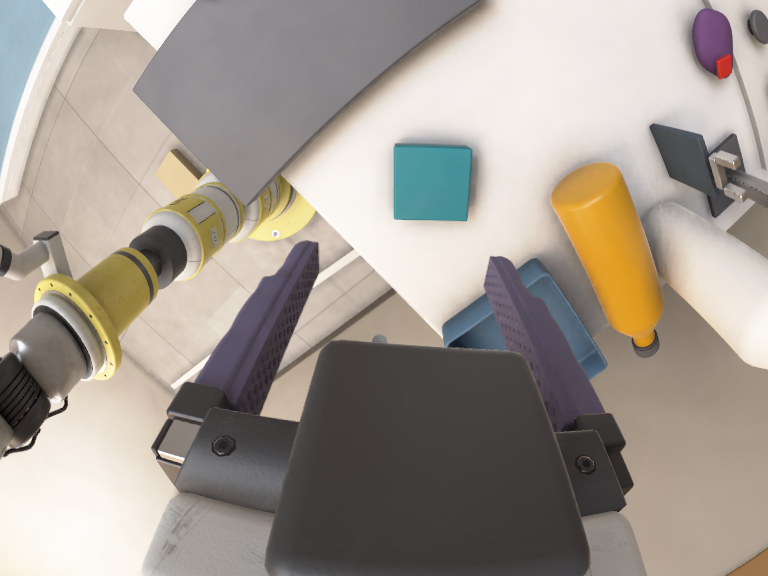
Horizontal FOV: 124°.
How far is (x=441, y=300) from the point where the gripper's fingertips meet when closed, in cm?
18.1

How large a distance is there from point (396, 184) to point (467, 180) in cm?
5.5

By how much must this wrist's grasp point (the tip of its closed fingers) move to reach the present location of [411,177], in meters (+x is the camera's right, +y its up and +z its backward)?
(0.012, 0.073, -0.095)

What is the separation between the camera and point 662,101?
22.6 centimetres

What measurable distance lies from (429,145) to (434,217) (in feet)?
0.189

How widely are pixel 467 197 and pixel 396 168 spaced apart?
60 millimetres

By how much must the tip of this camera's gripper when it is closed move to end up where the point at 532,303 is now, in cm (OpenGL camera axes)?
(4.6, -1.7, 4.3)

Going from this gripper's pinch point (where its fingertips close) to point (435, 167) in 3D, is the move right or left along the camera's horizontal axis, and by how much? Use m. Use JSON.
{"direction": "right", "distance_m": 0.030}

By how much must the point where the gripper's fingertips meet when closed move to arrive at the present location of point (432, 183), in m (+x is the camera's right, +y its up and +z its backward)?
(0.028, 0.069, -0.096)

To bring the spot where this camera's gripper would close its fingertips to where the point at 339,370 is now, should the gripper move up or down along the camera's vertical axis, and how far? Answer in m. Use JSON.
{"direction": "down", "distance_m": 0.022}

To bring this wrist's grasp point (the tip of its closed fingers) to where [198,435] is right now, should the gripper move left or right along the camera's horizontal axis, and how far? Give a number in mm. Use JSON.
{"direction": "left", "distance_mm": 44}

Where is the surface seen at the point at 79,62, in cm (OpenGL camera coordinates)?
(-124.2, 92.0, -85.8)

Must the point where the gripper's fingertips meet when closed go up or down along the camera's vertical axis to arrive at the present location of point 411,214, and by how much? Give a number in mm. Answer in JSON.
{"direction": "up", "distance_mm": 47}

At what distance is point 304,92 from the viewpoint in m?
0.230

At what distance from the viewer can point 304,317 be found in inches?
55.08

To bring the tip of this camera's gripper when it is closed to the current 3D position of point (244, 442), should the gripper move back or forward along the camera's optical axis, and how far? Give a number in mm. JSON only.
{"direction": "back", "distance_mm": 111}

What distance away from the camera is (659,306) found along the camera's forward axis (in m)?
0.263

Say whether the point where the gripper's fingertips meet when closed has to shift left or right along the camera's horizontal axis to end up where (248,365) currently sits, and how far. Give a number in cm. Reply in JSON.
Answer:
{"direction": "left", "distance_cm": 4.5}

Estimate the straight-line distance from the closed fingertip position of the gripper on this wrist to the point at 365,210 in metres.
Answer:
0.146

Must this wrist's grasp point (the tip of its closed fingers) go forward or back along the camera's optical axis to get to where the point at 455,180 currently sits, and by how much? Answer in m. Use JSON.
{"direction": "forward", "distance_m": 0.094}
